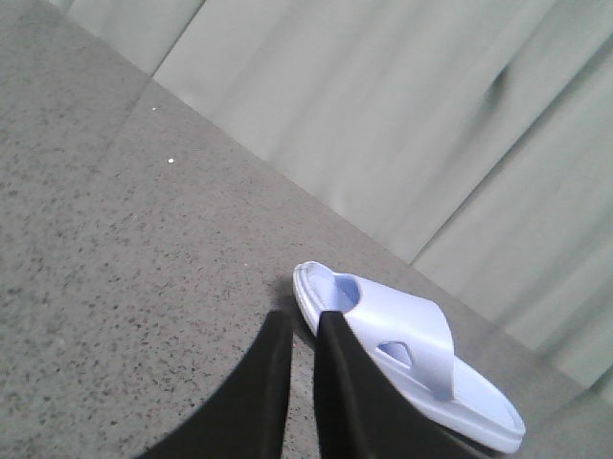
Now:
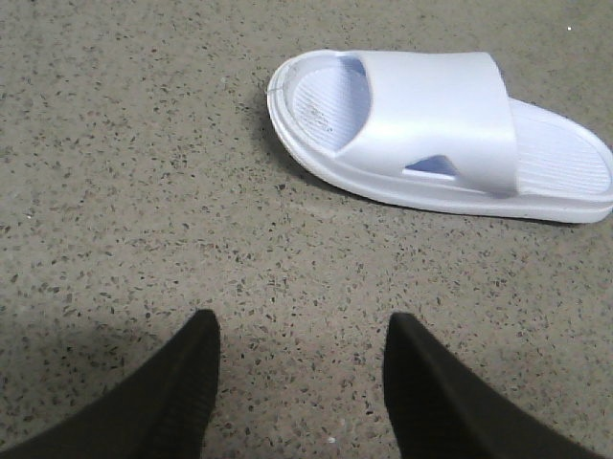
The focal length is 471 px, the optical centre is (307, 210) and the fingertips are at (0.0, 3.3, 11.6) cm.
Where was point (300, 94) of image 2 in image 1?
[311, 282]
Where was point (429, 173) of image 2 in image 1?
[393, 358]
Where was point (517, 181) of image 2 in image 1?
[453, 386]
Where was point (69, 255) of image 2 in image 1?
[151, 311]
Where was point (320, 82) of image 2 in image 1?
[321, 284]
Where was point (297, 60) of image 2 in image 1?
[313, 262]
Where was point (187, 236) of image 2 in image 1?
[224, 336]
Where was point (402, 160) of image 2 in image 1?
[376, 338]
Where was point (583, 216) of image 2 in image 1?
[498, 441]
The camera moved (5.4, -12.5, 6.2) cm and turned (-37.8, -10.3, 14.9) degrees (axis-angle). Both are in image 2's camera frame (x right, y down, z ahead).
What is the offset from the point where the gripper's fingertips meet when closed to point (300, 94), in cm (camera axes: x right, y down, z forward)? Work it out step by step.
In image 1: (311, 282)
Lens distortion: small
Without the rotation = (311, 282) rotated by (37.8, 10.3, -14.9) degrees = (381, -68)
Disparity in y = -68 − 94 = -162 px
Pixels from centre = -68 − 210 = -278 px
Depth = (focal length × move down − pixels from centre × move ahead) ÷ disparity = (471 × (-12.5) − (-278) × 6.2) ÷ (-162) = (-5887.5 − (-1723.6)) ÷ (-162) = -4163.9 ÷ (-162) = 25.7 cm
Right of the camera = (x − centre x) × depth ÷ focal length = (300 − 307) × 25.7 ÷ 471 = -0.4 cm
Down from the camera = (y − centre y) × depth ÷ focal length = (94 − 210) × 25.7 ÷ 471 = -6.3 cm
Offset = (right, down, depth) − fingertips = (-0.4, -6.3, 25.7) − (0.0, 3.3, 11.6) = (-0.4, -9.6, 14.1) cm
Between the fingers? no
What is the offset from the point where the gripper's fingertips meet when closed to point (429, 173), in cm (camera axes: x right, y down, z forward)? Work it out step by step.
In image 1: (393, 358)
Lens distortion: small
Without the rotation = (393, 358) rotated by (37.8, 10.3, -14.9) degrees = (487, -6)
Disparity in y = -6 − 173 = -179 px
Pixels from centre = -6 − 210 = -216 px
Depth = (focal length × move down − pixels from centre × move ahead) ÷ disparity = (471 × (-12.5) − (-216) × 6.2) ÷ (-179) = (-5887.5 − (-1339.2)) ÷ (-179) = -4548.3 ÷ (-179) = 25.4 cm
Right of the camera = (x − centre x) × depth ÷ focal length = (429 − 307) × 25.4 ÷ 471 = 6.6 cm
Down from the camera = (y − centre y) × depth ÷ focal length = (173 − 210) × 25.4 ÷ 471 = -2.0 cm
Offset = (right, down, depth) − fingertips = (6.6, -2.0, 25.4) − (0.0, 3.3, 11.6) = (6.6, -5.3, 13.8) cm
Between the fingers? no
